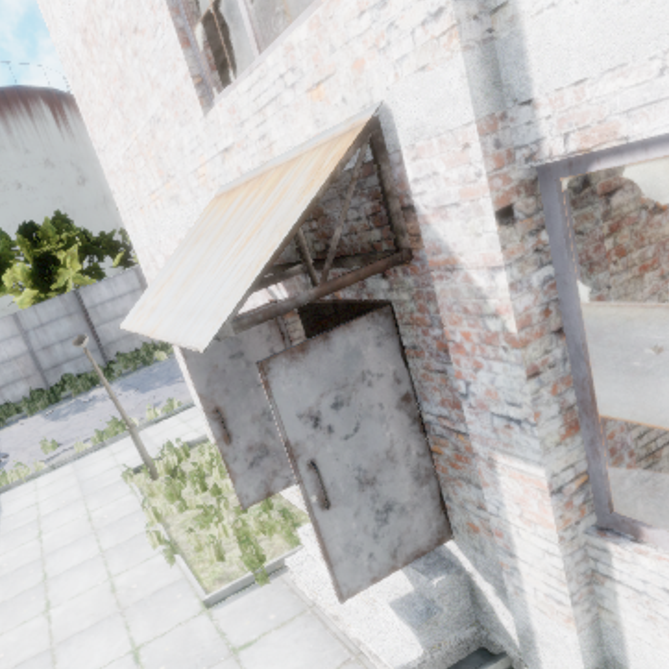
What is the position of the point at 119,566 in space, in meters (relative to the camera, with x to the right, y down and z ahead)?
(-3.39, 3.66, 8.53)

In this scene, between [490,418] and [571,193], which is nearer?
[571,193]

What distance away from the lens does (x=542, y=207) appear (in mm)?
3458

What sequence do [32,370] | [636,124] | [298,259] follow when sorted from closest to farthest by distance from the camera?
[636,124] → [298,259] → [32,370]

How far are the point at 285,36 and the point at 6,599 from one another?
8855 mm

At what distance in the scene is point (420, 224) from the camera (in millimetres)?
3812

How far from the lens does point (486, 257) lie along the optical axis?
345 centimetres

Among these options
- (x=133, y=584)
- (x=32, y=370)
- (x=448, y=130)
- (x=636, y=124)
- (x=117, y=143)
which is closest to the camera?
(x=636, y=124)

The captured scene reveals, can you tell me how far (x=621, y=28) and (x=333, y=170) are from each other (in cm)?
162

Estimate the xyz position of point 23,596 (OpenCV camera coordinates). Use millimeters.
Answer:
(-4988, 4187, 8366)

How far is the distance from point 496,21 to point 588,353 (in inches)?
68.9

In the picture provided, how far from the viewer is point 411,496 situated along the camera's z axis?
499 cm

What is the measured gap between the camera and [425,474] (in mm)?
5047

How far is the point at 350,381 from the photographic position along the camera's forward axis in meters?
4.62

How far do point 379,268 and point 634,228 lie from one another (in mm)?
1870

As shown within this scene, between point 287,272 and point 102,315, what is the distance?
76.4 ft

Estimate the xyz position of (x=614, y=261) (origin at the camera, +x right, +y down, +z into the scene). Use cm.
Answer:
(191, -46, 465)

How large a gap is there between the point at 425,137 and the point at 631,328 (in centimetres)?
233

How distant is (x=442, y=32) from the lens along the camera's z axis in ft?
10.5

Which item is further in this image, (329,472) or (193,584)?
(193,584)

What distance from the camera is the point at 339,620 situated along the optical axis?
19.7 ft

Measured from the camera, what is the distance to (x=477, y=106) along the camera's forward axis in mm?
3201

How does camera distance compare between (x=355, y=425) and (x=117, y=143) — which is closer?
(x=355, y=425)
